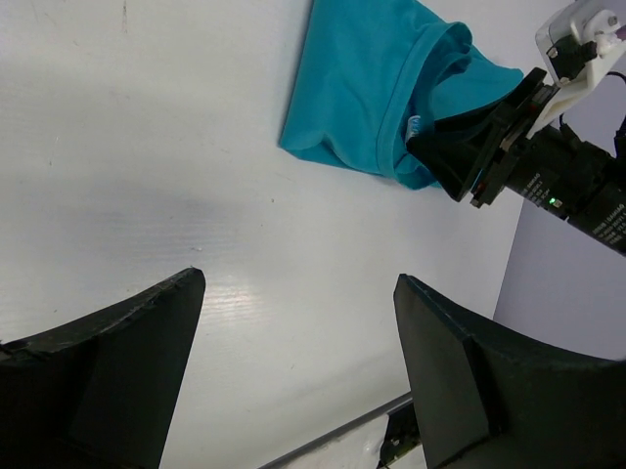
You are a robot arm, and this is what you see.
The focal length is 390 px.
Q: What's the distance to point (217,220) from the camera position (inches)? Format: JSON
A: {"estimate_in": 11.6}
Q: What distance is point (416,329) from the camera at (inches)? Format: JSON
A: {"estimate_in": 4.7}
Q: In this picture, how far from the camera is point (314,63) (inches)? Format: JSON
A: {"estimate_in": 11.6}
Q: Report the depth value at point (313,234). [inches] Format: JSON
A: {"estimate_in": 14.5}
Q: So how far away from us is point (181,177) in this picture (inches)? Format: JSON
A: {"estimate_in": 10.5}
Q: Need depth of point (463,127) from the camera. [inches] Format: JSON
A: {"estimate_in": 13.6}
